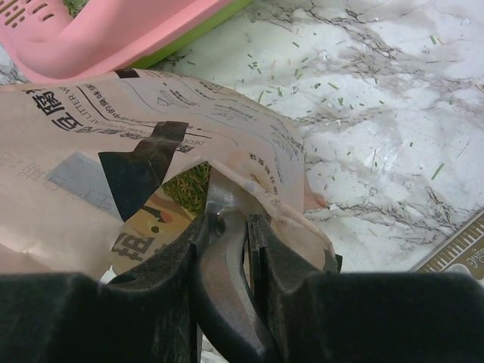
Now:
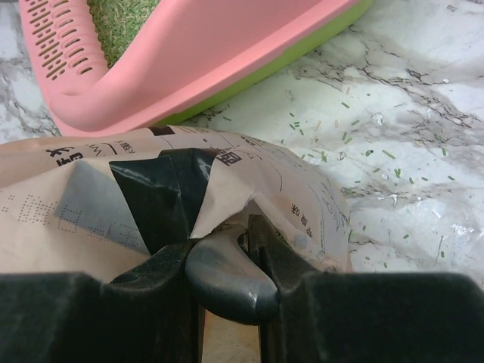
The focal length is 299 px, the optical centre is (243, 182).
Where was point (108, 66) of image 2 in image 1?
[70, 13]
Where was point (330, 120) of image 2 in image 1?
[283, 59]
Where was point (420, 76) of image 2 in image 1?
[357, 15]
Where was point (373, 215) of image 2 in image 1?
[322, 138]
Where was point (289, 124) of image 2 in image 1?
[248, 64]
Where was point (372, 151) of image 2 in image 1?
[319, 84]
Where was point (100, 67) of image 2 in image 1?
[62, 13]
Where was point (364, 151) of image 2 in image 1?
[313, 85]
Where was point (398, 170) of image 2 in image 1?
[340, 99]
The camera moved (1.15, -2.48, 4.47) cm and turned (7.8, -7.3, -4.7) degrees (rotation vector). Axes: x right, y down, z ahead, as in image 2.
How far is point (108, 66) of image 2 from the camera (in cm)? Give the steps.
In image 1: (70, 13)
Lens distortion: small
With the camera's turn undone = (70, 13) rotated by (-7.8, 7.3, 4.7) degrees = (137, 61)
Shift in x = 137 − 108 = 29 px
Pixels from centre = 137 − 243 = -106 px
Depth = (focal length × move right − pixels from centre × move ahead) / shift = (299 × 1.15 − (-106) × 4.47) / 29 = (343.85 − (-473.82)) / 29 = 817.67 / 29 = 28.2 cm
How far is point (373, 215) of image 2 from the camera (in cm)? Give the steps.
In image 1: (322, 138)
Lens distortion: small
With the camera's turn undone = (322, 138) rotated by (-7.8, 7.3, 4.7) degrees = (365, 186)
Shift in y = 186 − 215 = -29 px
Pixels from centre = 186 − 182 = 4 px
Depth = (focal length × move down − pixels from centre × move ahead) / shift = (299 × (-2.48) − 4 × 4.47) / (-29) = (-741.52 − 17.88) / (-29) = -759.4 / (-29) = 26.2 cm
